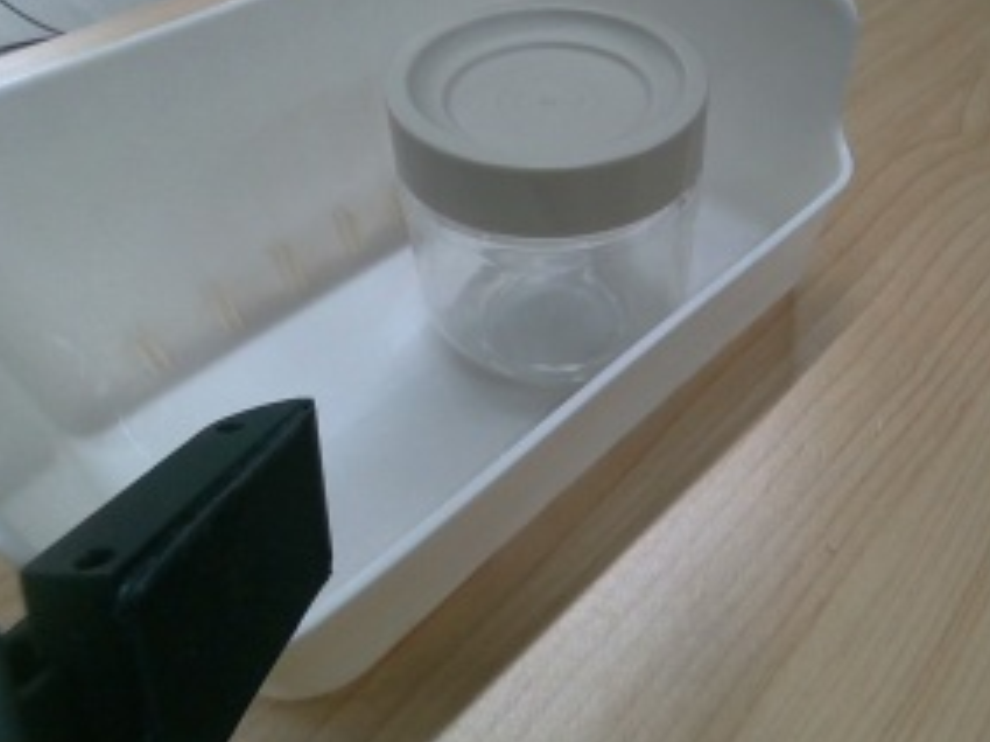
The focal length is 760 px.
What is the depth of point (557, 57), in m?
0.200
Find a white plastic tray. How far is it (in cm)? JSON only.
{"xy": [138, 271], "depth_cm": 22.0}
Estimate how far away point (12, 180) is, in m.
0.187
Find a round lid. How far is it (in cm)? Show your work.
Location: (550, 96)
Edges: (393, 122), (701, 122)
Size in pixels = 701 - 393 = 308 px
Physical size ~ 7.0 cm
Depth = focal length * physical size / size in pixels = 760 * 7.0 / 308 = 17.3 cm
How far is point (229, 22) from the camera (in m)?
0.207
